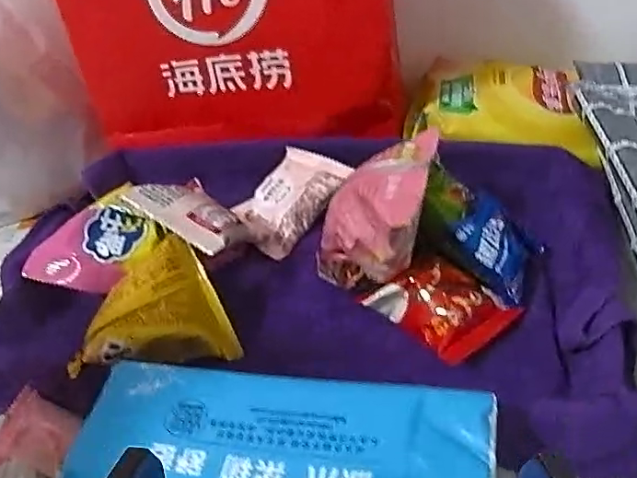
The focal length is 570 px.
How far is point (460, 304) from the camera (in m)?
0.269
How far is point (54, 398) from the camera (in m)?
0.259
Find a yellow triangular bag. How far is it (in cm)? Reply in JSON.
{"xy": [163, 313], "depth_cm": 25.9}
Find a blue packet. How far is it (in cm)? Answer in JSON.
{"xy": [490, 244], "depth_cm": 27.1}
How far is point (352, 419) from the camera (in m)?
0.186
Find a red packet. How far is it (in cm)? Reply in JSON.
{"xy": [445, 313], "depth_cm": 26.8}
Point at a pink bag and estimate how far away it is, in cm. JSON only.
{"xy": [379, 216], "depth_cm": 25.0}
